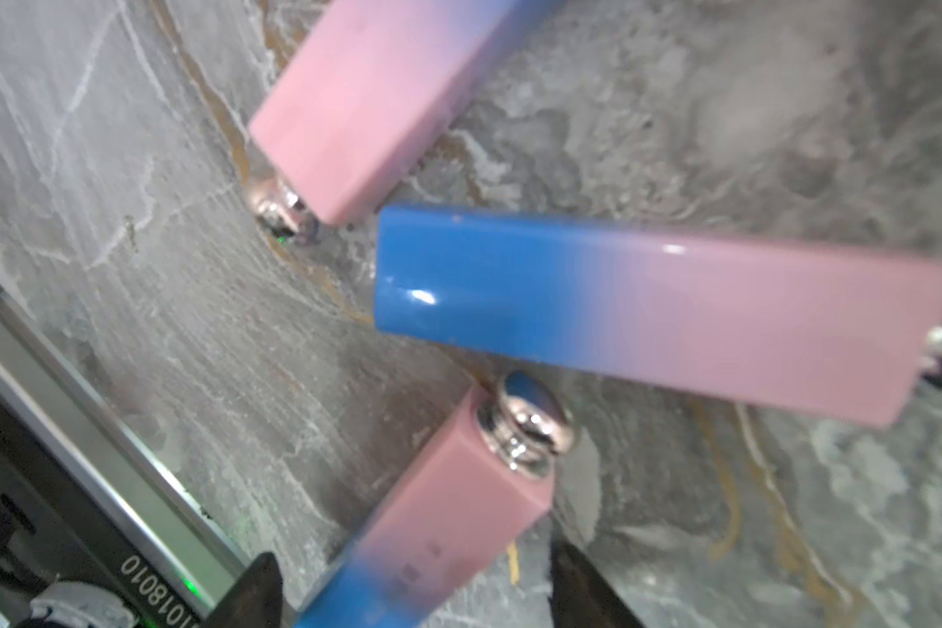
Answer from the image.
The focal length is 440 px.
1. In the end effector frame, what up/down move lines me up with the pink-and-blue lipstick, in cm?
Up: 2.7 cm.
